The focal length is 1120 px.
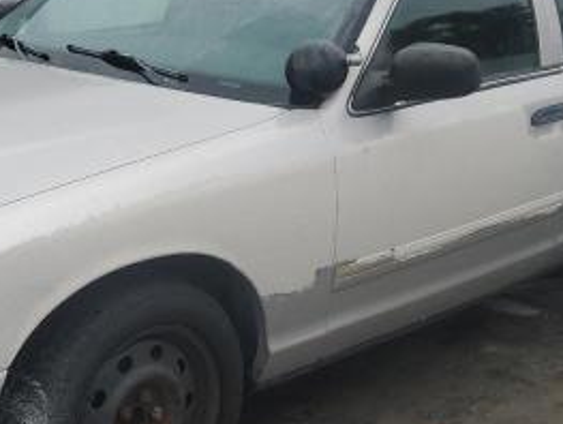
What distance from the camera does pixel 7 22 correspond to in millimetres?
4191

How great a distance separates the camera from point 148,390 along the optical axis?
116 inches

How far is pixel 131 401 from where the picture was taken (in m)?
2.91

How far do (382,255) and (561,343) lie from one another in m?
1.61

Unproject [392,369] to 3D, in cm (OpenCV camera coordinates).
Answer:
(43, 61, 443)

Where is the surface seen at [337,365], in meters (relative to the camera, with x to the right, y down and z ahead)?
(0.21, 0.60, 4.45)

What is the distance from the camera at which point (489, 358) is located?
461cm

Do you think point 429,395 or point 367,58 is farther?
point 429,395

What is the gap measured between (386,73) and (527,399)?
1.47m

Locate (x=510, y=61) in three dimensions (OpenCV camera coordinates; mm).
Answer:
(784, -521, 4038)

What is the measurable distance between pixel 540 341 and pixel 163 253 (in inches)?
96.6

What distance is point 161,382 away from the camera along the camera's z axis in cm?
296

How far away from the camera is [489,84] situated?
12.8 ft

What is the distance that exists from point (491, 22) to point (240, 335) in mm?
1512

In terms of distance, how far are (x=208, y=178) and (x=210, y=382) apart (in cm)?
59

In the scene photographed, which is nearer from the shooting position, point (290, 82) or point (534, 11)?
point (290, 82)

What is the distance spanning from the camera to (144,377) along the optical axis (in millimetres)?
2901

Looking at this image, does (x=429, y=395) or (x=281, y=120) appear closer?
(x=281, y=120)

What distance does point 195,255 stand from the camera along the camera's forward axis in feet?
9.65

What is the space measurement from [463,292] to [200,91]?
124cm

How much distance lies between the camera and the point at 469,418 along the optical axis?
4.06 metres
